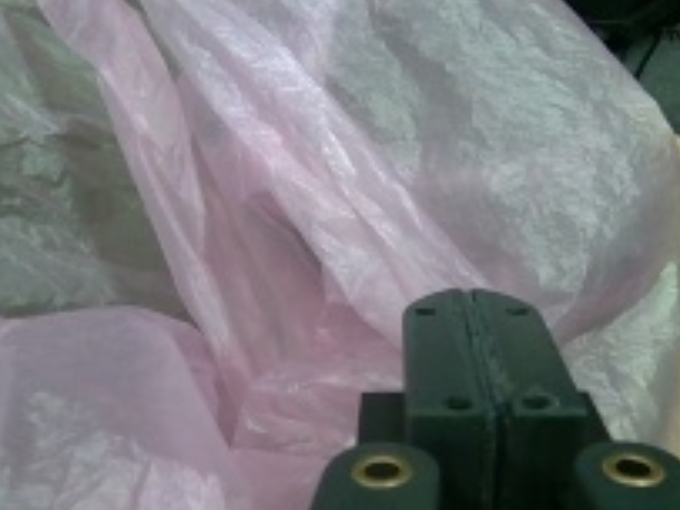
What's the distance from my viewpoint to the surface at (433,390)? 8.2 centimetres
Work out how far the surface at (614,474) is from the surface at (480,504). 1.6 centimetres
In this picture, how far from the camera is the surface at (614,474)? 6.7 centimetres
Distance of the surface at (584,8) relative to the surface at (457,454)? 172.6 centimetres
